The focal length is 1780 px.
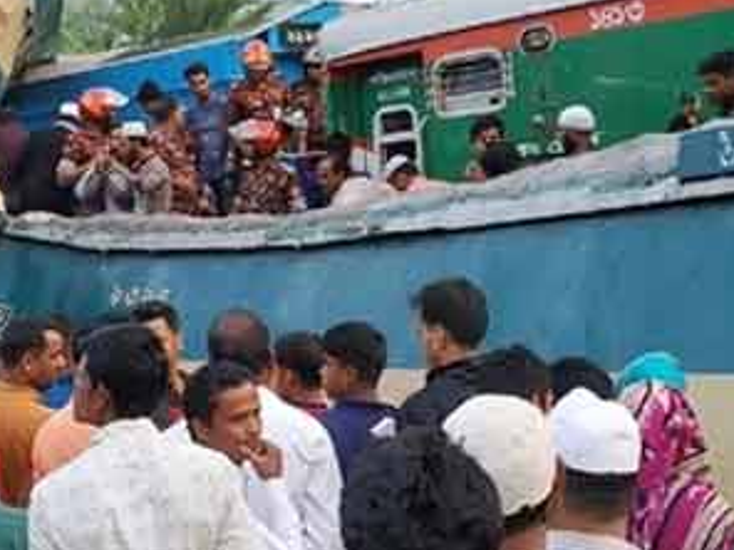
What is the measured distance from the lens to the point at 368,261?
8.63m

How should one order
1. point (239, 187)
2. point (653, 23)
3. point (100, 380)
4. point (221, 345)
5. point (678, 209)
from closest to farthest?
point (100, 380)
point (221, 345)
point (678, 209)
point (653, 23)
point (239, 187)

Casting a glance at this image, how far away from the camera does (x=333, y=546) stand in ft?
15.0

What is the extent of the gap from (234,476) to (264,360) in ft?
6.05

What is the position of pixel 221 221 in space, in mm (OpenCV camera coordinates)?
(-803, -295, 9825)

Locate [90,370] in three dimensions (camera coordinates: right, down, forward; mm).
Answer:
(-640, 221, 4089)

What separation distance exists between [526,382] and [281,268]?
449 cm

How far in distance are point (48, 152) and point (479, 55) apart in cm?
330

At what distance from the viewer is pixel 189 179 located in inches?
475

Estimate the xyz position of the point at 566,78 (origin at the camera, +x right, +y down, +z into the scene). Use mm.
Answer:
(1168, -1157, 10549)

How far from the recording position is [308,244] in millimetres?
9023

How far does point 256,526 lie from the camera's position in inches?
168

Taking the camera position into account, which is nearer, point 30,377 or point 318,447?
point 318,447

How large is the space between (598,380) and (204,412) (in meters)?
1.25

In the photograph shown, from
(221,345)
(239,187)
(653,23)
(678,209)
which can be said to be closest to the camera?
(221,345)

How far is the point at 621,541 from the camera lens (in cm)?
339

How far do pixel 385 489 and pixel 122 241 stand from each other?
8.14 meters

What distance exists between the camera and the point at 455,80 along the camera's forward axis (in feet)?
37.4

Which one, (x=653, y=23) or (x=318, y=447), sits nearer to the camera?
(x=318, y=447)

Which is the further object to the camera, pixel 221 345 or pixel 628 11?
pixel 628 11

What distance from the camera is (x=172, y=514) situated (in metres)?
3.89

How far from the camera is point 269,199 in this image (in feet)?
37.6

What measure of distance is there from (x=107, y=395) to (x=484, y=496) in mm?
1792
